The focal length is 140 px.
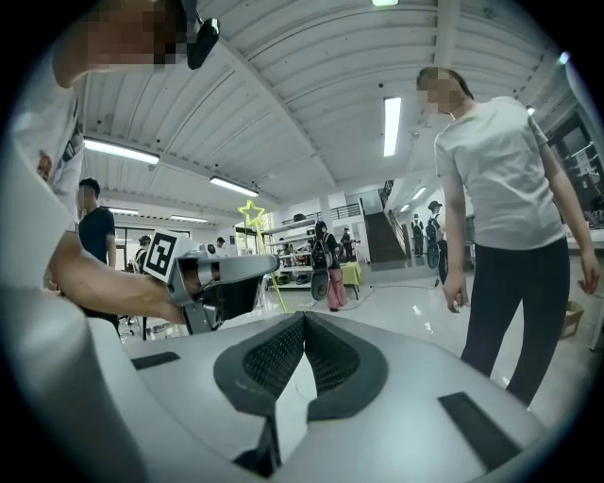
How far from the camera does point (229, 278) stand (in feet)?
0.519

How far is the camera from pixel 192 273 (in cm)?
14.6

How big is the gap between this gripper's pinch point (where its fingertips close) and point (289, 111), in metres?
2.350

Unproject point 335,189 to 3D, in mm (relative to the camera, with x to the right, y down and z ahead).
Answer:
(878, -1481, 3887)

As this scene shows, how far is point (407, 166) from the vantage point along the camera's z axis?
3088mm

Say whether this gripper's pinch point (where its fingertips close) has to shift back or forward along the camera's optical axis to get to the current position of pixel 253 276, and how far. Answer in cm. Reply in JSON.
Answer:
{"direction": "forward", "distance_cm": 6.4}

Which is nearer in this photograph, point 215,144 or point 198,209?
point 215,144

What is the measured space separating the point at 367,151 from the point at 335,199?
2.120 meters

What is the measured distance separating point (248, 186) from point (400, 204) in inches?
199.38

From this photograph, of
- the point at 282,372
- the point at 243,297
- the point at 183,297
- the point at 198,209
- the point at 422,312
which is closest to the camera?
the point at 282,372

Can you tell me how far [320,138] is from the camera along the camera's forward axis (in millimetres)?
2223

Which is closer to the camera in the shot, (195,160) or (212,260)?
(212,260)

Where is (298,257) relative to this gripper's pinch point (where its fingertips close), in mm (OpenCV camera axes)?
(-179, 442, 4163)

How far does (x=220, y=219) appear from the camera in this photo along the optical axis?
456.5 cm

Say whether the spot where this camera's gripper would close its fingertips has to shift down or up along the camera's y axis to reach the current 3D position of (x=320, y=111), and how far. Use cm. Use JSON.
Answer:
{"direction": "up", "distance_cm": 196.0}

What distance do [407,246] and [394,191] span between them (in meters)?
2.040

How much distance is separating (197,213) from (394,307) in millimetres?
5627

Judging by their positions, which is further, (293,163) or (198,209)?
(198,209)

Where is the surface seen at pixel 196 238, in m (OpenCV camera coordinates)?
(-4.108, -0.098, 4.645)

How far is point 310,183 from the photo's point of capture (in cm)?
378.7

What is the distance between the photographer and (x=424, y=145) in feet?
6.756

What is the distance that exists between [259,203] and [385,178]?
375.9 cm

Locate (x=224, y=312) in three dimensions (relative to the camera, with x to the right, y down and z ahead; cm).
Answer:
(-12.0, 10.7, 18.2)

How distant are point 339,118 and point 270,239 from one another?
12.499 feet

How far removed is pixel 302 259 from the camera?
4.238 m

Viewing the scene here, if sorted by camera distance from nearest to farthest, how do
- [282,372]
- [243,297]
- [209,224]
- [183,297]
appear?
[282,372], [183,297], [243,297], [209,224]

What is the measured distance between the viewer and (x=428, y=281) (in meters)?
2.622
